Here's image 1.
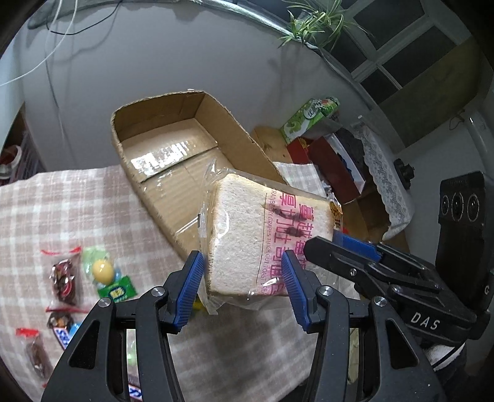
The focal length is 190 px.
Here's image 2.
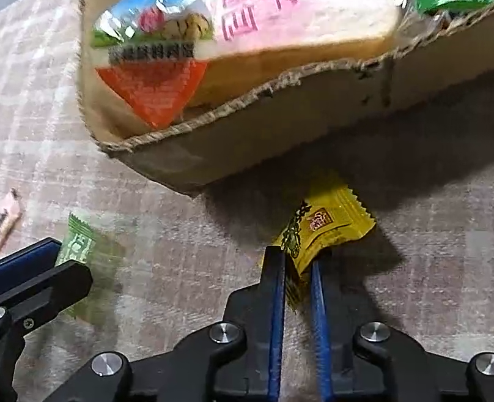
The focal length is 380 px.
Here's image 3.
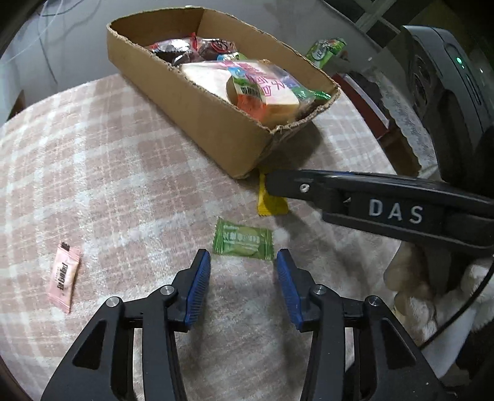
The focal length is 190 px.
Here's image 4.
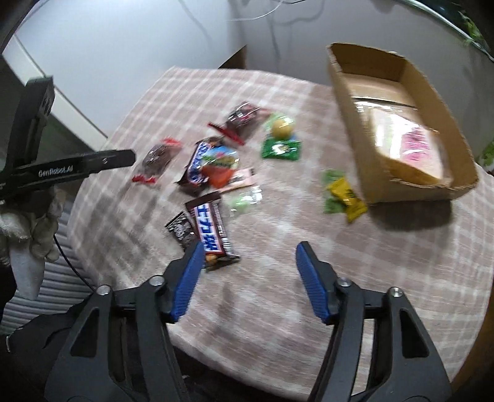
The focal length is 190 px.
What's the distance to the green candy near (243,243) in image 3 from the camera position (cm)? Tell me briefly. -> Approximately 13.7 centimetres.
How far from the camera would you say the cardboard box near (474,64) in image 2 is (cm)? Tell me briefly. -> About 10.0 centimetres.
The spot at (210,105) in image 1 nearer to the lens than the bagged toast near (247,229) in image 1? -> No
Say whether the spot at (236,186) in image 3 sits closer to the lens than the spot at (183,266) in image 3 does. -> No
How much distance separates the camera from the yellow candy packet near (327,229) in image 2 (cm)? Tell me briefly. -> Close to 12.1 centimetres.
